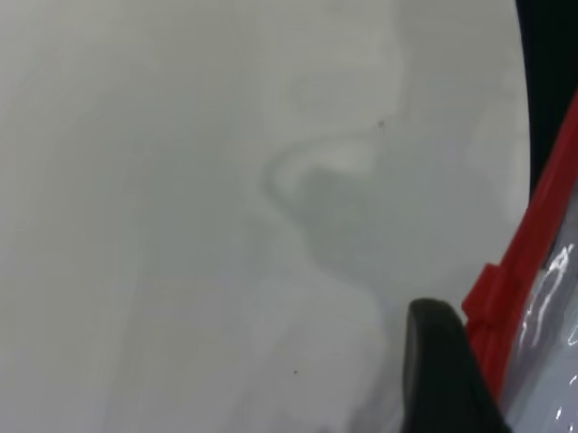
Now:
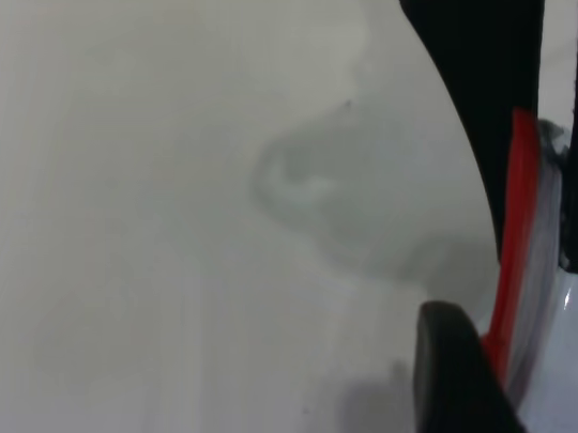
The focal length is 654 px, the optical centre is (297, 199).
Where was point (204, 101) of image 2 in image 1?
[253, 93]
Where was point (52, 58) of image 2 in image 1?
[123, 27]
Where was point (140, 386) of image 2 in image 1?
[143, 319]
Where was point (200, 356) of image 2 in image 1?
[205, 304]
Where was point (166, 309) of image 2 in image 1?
[182, 258]
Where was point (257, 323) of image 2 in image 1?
[262, 287]
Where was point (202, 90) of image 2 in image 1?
[252, 84]
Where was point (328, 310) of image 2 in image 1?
[328, 289]
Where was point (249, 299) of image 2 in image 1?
[260, 265]
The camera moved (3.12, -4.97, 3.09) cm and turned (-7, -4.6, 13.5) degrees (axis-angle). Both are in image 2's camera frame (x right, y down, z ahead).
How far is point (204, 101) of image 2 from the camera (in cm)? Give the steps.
Same point in image 1: (253, 93)
Lens distortion: small
With the camera's turn undone = (253, 93) rotated by (7, 4.6, -13.5) degrees = (271, 18)
Disparity in y = 18 - 101 = -83 px
Pixels from centre = 18 - 199 = -181 px
Depth = (focal length * move down - pixels from centre * move ahead) / disparity = (654 * (-4.97) - (-181) * 3.09) / (-83) = (-3250.38 - (-559.29)) / (-83) = -2691.09 / (-83) = 32.4 cm
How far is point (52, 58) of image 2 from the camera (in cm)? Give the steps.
Same point in image 1: (123, 27)
Lens distortion: small
With the camera's turn undone = (123, 27) rotated by (7, 4.6, -13.5) degrees = (127, -16)
Disparity in x = 127 - 52 = 75 px
Pixels from centre = 127 - 297 = -170 px
Depth = (focal length * move right - pixels from centre * move ahead) / disparity = (654 * 3.12 - (-170) * 3.09) / 75 = (2040.48 - (-525.3)) / 75 = 2565.78 / 75 = 34.2 cm
